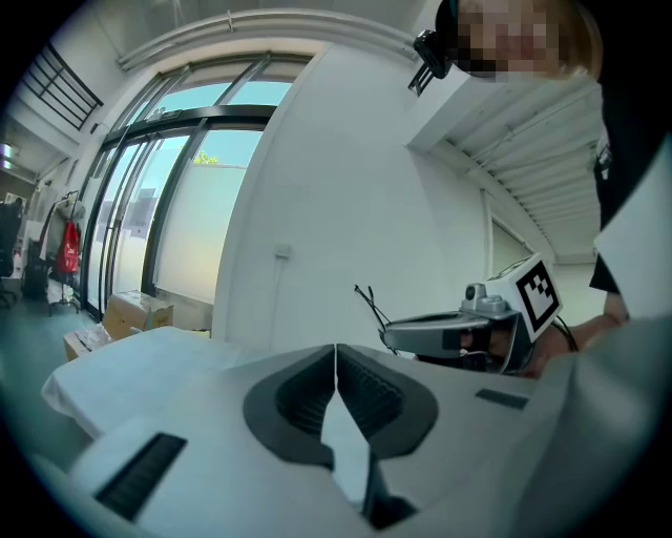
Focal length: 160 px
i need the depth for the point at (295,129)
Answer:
Approximately 993 millimeters
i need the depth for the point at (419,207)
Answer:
Approximately 1180 millimeters
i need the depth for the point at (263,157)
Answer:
Approximately 923 millimeters
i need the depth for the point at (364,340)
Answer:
Approximately 1023 millimeters
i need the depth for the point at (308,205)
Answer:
Approximately 988 millimeters
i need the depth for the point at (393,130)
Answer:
Approximately 1188 millimeters
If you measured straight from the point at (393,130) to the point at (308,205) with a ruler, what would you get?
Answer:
Approximately 1180 millimeters
